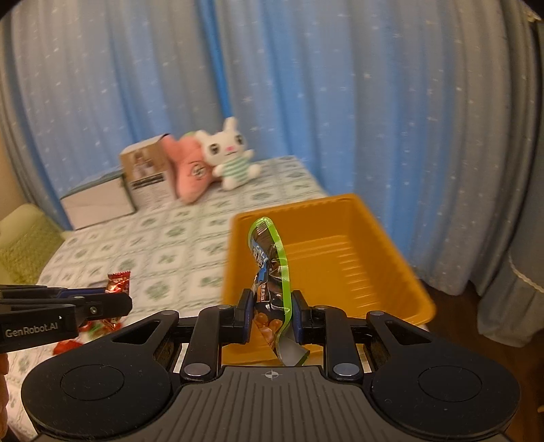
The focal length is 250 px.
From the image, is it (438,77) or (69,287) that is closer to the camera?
(69,287)

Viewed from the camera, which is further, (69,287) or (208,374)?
(69,287)

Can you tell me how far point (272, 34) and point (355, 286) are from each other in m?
0.771

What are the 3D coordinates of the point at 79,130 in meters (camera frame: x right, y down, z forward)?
(-0.910, -0.498, 0.882)

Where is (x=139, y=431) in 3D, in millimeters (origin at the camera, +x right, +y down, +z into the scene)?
(-25, 38, 33)

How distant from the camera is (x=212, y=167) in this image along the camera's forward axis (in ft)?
2.284

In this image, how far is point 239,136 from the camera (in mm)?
648

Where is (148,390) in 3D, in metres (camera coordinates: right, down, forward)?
(-0.028, 0.035, 0.045)

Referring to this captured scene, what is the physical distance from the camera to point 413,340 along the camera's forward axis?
0.070m

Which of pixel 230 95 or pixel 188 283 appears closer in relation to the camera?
pixel 188 283

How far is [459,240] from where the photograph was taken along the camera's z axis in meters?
0.912

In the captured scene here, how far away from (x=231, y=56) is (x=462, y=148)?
896 mm

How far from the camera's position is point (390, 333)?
7.2cm

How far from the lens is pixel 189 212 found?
60.7 cm

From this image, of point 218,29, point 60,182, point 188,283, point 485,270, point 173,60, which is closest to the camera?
point 188,283

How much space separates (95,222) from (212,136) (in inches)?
18.28

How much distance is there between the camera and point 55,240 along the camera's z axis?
3.471ft

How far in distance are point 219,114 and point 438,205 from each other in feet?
3.119

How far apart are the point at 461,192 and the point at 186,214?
1016mm

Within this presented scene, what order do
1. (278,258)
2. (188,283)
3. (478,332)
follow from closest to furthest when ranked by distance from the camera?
1. (278,258)
2. (188,283)
3. (478,332)

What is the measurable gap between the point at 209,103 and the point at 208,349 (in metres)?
0.836

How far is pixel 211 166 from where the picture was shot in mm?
695

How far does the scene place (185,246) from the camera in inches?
19.35
